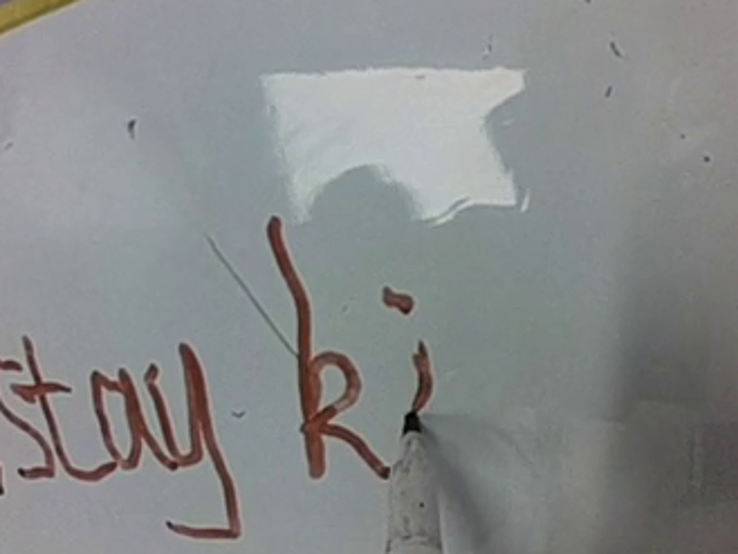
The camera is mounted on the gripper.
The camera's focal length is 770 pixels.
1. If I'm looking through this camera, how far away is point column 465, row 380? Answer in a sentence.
From the viewpoint of this photo, point column 465, row 380 is 0.137 m away.
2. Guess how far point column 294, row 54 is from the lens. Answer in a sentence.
Point column 294, row 54 appears at a camera distance of 0.128 m.
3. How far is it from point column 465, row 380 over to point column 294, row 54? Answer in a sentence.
The real-world distance between point column 465, row 380 and point column 294, row 54 is approximately 0.064 m.
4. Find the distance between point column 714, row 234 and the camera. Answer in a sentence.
Point column 714, row 234 is at a depth of 0.117 m.
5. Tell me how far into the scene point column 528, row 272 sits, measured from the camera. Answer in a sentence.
In this image, the depth of point column 528, row 272 is roughly 0.128 m.
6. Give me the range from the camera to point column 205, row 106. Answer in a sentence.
The camera sees point column 205, row 106 at a depth of 0.135 m.
